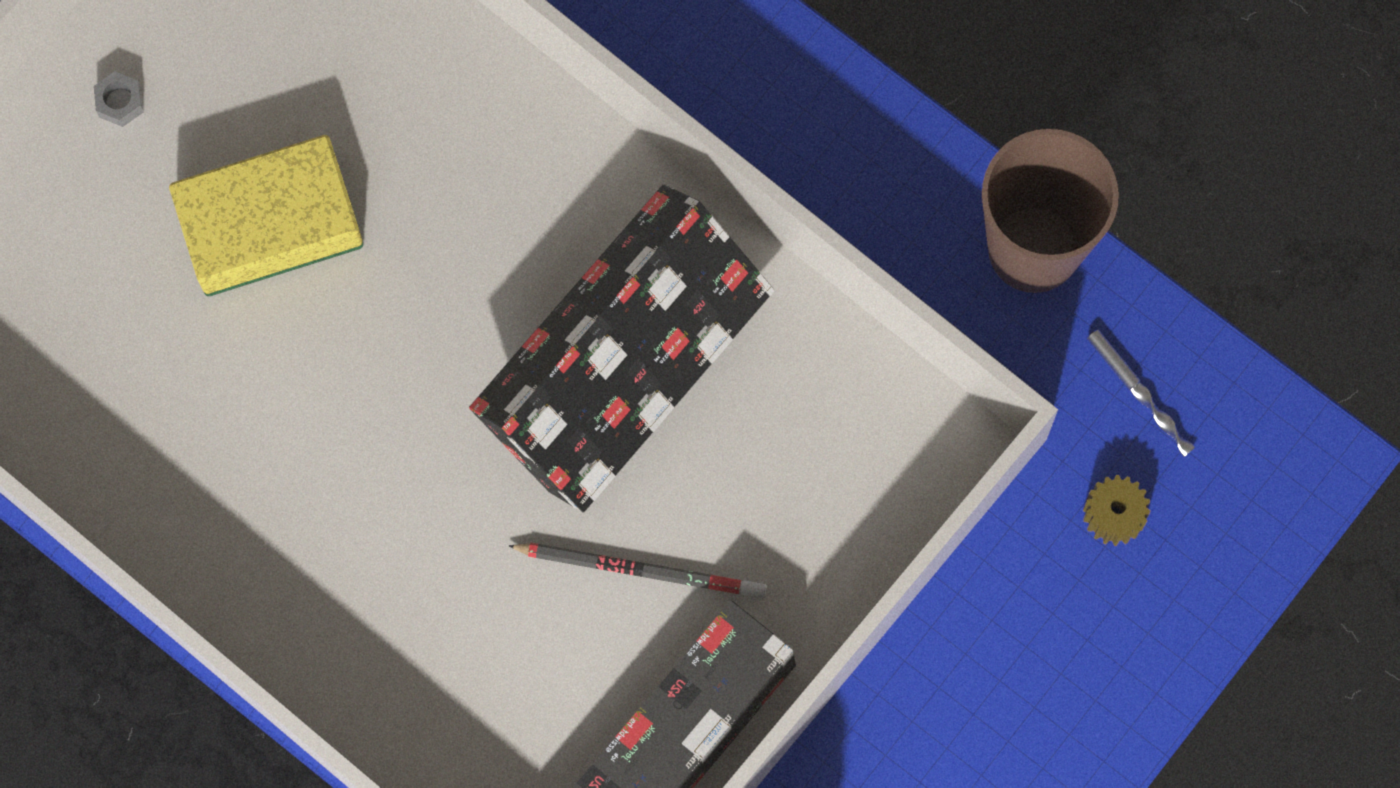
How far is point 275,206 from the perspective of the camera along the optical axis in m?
2.155

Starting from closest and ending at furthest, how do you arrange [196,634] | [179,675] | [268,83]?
[196,634], [268,83], [179,675]

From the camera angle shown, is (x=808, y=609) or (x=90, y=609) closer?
(x=808, y=609)

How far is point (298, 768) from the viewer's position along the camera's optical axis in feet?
9.856

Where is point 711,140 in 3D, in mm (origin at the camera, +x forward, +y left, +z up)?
(2123, -6, 140)

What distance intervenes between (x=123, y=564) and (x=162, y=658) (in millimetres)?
896

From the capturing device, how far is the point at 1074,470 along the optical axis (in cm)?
215.5

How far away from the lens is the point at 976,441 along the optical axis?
2.156 m

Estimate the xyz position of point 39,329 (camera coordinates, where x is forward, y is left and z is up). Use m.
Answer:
(2.174, 0.374, 0.037)

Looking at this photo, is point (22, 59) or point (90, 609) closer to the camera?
point (22, 59)

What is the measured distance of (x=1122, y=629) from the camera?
7.003ft

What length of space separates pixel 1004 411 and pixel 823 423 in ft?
0.336

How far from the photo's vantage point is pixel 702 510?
7.047 ft

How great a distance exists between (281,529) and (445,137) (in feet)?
0.805

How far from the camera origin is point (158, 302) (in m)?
2.177

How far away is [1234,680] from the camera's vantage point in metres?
3.017

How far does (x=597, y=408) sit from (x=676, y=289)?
0.079 metres

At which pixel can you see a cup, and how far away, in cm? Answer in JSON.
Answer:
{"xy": [1046, 207], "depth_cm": 218.2}
